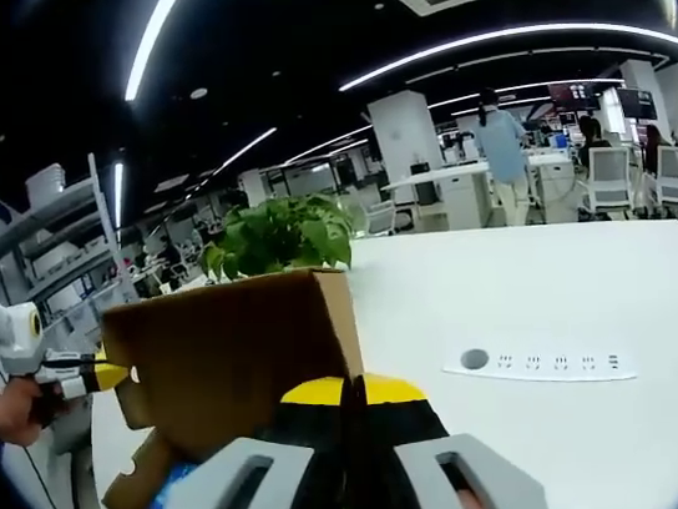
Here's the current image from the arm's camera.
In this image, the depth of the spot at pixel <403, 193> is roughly 4.18 m.
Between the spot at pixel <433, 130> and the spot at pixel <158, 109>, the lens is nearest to the spot at pixel <158, 109>.
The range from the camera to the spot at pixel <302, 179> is 5.07 m.
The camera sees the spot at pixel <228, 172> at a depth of 5.15 m.
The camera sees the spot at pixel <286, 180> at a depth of 5.02 m.
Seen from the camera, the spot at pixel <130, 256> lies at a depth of 4.21 m.
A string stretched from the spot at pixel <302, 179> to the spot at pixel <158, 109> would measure 3.13 m.
